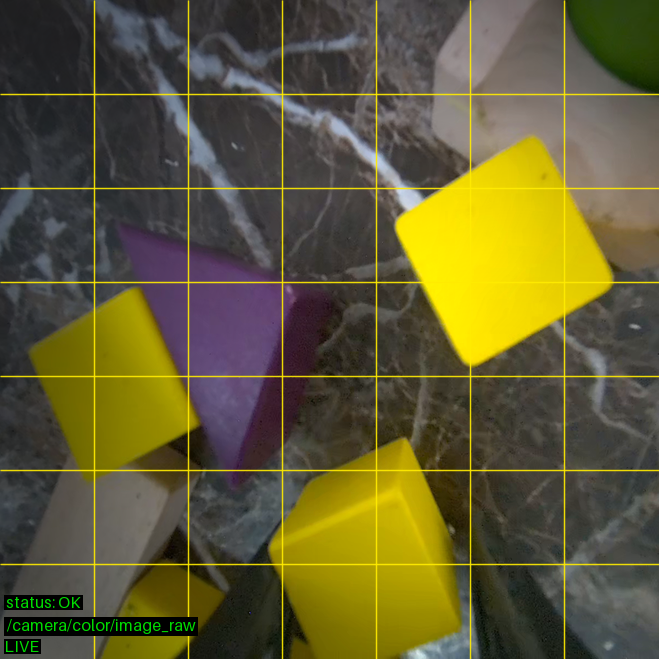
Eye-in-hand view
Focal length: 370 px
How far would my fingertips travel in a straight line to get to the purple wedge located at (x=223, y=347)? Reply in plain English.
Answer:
The distance from the fingertips to the purple wedge located at (x=223, y=347) is 6.0cm.
